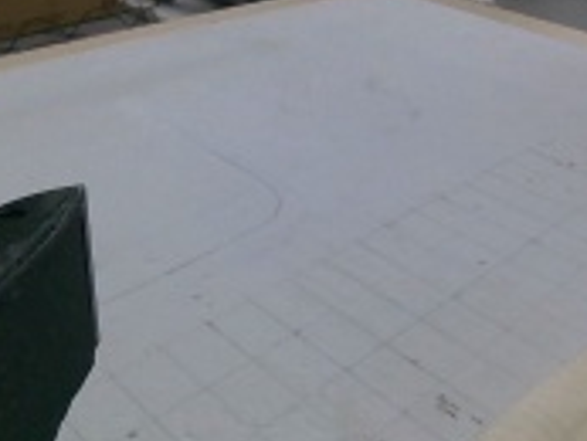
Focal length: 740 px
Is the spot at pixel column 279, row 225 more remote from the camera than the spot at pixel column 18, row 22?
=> No
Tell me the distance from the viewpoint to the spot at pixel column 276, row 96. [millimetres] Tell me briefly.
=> The camera is 434mm from the spot at pixel column 276, row 96.
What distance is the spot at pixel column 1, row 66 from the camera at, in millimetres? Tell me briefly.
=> Roughly 454mm from the viewpoint.
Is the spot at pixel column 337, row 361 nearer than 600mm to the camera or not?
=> Yes
